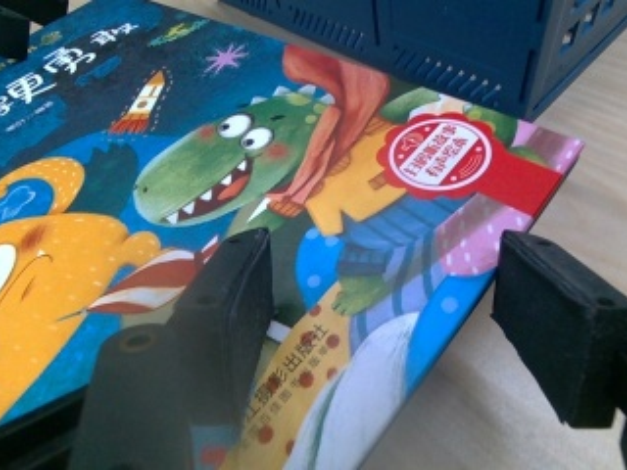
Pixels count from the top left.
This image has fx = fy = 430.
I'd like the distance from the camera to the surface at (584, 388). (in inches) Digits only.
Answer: 2.6
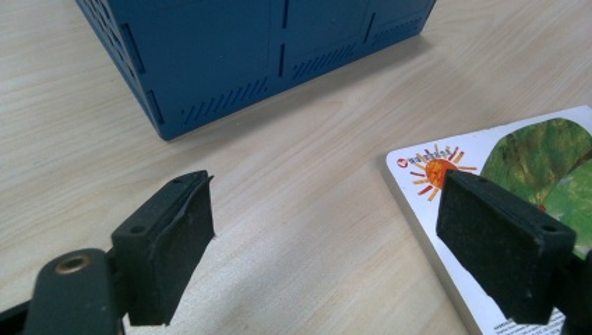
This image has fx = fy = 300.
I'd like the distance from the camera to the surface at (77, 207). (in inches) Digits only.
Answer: 6.2
